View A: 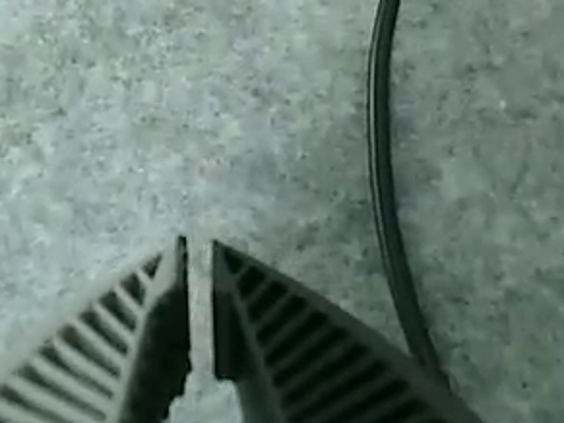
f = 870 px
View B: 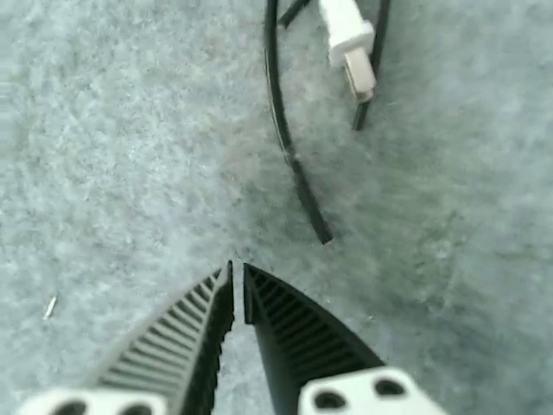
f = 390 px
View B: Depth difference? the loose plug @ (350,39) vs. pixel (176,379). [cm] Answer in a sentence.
The depth gap between pixel (176,379) and the farther loose plug @ (350,39) is 5.8 centimeters.
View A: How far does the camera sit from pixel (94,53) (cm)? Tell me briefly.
The depth of pixel (94,53) is 18.8 centimeters.
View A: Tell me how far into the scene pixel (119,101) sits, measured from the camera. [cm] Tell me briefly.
The distance from the camera to pixel (119,101) is 18.5 centimeters.
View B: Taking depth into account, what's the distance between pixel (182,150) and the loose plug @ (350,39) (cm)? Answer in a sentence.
The real-world distance between pixel (182,150) and the loose plug @ (350,39) is approximately 7.3 centimeters.
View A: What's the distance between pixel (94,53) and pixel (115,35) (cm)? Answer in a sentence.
Measured point to point, pixel (94,53) and pixel (115,35) are 0.6 centimeters apart.
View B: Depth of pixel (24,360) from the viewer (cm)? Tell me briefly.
The range from the camera to pixel (24,360) is 15.8 centimeters.
